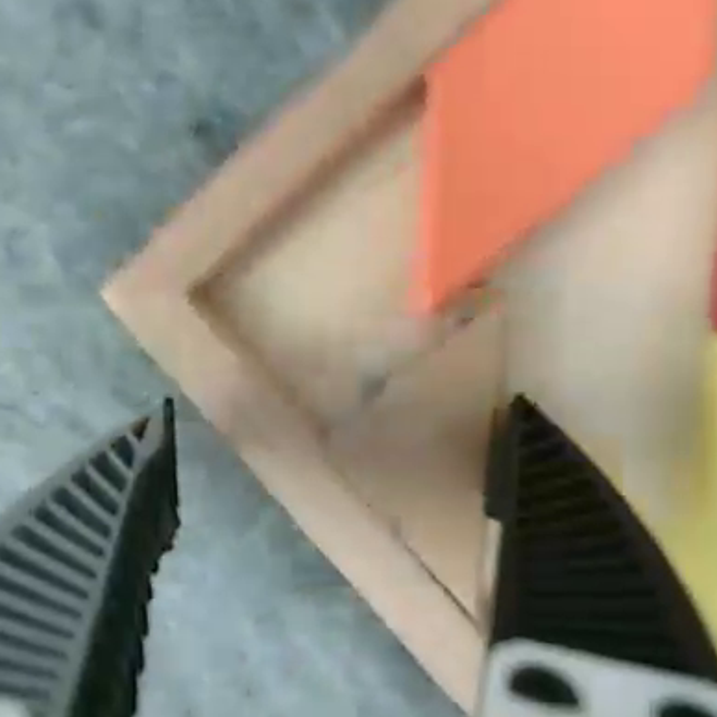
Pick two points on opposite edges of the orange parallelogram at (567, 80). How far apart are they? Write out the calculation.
Physical span ≈ 2.5 cm
Opposite edges: (498, 4), (630, 149)
Apparent span = sqrt((630 - 498)^2 + (149 - 4)^2) = 196 px
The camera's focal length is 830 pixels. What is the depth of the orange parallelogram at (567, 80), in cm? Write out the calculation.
Depth = focal length * physical span / apparent span = 830 * 2.5 / 196 = 10.6 cm
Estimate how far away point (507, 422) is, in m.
0.12
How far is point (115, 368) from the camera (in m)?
0.14
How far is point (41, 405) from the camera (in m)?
0.14
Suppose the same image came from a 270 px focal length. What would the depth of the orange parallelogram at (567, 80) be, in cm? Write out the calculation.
Depth = focal length * physical span / apparent span = 270 * 2.5 / 196 = 3.4 cm
